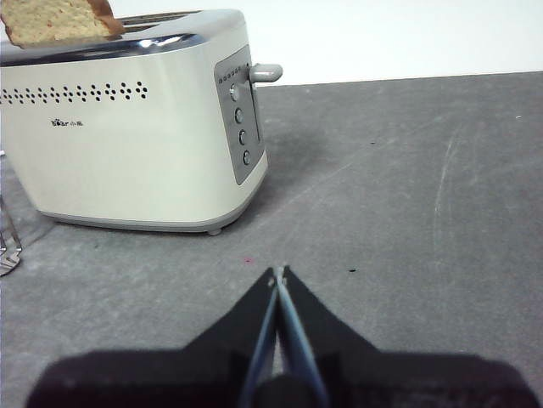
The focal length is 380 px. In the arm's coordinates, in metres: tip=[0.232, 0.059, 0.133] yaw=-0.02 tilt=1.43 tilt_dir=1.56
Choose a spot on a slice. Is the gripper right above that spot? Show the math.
Slice: at (35, 23)
Where the gripper would land: below the image
Error right in the image ≈ -0.199 m
Error up in the image ≈ 0.257 m
Image right, in the arm's axes = (cos(yaw), sin(yaw)) = (cos(-0.02), sin(-0.02)) = (1.000, -0.020)
Image up, in the arm's axes = (-sin(yaw), cos(yaw)) = (0.020, 1.000)
Move = error right × image right + error up × image up = -0.199 × (1.000, -0.020) + 0.257 × (0.020, 1.000) = (-0.194, 0.261) m
Goal = tip + move = (0.232, 0.059) + (-0.194, 0.261) = (0.038, 0.320) m
Length of the move = √((-0.194)² + 0.261²) = 0.325 m
Lined up (within 0.02 m)? 0.325 ≥ 0.02, so no
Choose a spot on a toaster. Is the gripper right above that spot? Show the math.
Toaster: at (132, 129)
Where the gripper would land: below the image
Error right in the image ≈ -0.118 m
Error up in the image ≈ 0.205 m
Image right, in the arm's axes = (cos(yaw), sin(yaw)) = (cos(-0.02), sin(-0.02)) = (1.000, -0.020)
Image up, in the arm's axes = (-sin(yaw), cos(yaw)) = (0.020, 1.000)
Move = error right × image right + error up × image up = -0.118 × (1.000, -0.020) + 0.205 × (0.020, 1.000) = (-0.114, 0.207) m
Goal = tip + move = (0.232, 0.059) + (-0.114, 0.207) = (0.118, 0.266) m
Length of the move = √((-0.114)² + 0.207²) = 0.236 m
Lined up (within 0.02 m)? 0.236 ≥ 0.02, so no
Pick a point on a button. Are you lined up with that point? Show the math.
Button: at (234, 89)
Where the gripper would land: below the image
Error right in the image ≈ -0.038 m
Error up in the image ≈ 0.244 m
Image right, in the arm's axes = (cos(yaw), sin(yaw)) = (cos(-0.02), sin(-0.02)) = (1.000, -0.020)
Image up, in the arm's axes = (-sin(yaw), cos(yaw)) = (0.020, 1.000)
Move = error right × image right + error up × image up = -0.038 × (1.000, -0.020) + 0.244 × (0.020, 1.000) = (-0.033, 0.245) m
Goal = tip + move = (0.232, 0.059) + (-0.033, 0.245) = (0.199, 0.304) m
Length of the move = √((-0.033)² + 0.245²) = 0.247 m
Lined up (within 0.02 m)? 0.247 ≥ 0.02, so no
